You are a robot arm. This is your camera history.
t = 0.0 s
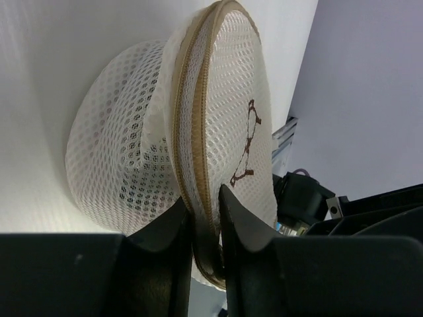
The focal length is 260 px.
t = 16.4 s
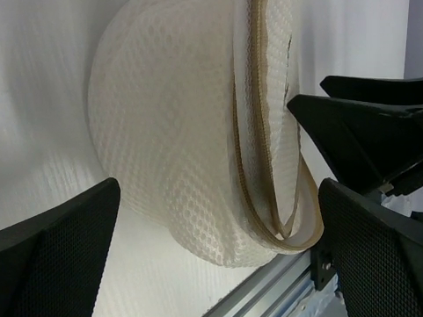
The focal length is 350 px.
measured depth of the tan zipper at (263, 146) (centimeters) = 12.5
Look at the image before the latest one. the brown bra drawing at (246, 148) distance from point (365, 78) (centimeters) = 56.7
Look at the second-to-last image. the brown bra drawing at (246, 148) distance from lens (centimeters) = 16.2
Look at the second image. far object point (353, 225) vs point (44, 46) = point (44, 46)
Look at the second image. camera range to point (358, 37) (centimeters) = 38.5
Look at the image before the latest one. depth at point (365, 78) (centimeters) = 58.6
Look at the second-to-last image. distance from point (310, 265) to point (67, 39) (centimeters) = 16.9
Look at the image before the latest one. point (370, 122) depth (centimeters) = 61.3
